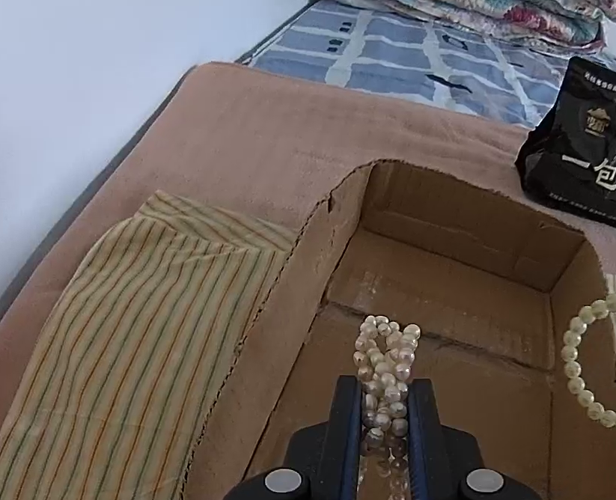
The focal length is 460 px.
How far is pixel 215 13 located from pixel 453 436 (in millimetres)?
594

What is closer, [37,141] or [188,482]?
[188,482]

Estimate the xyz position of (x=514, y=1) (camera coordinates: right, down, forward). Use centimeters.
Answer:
(48.0, -62.5, 93.4)

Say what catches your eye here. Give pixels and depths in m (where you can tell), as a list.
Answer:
- pearl strand (385, 357)
- bed (245, 132): 0.444 m
- open cardboard box (439, 267): 0.315 m
- bracelet (593, 364)
- blue checked sheet (417, 54): 0.769 m

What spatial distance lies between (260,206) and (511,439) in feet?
0.805

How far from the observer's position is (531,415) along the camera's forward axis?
231mm

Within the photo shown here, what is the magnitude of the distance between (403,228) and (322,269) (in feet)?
0.269

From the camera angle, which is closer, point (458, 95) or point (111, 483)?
point (111, 483)

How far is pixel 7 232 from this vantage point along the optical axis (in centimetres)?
27.9

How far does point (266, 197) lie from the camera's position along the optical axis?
0.367 metres

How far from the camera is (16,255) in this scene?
0.292 meters

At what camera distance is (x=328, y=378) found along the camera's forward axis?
0.244 meters

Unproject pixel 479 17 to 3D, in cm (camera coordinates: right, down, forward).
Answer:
(39.8, -58.0, 97.5)

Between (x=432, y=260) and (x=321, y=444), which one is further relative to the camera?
(x=432, y=260)

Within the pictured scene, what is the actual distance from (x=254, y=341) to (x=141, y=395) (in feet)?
0.276

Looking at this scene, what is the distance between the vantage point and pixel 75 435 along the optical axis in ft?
0.673

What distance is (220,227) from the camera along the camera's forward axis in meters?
0.328

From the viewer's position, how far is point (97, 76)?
0.345 metres
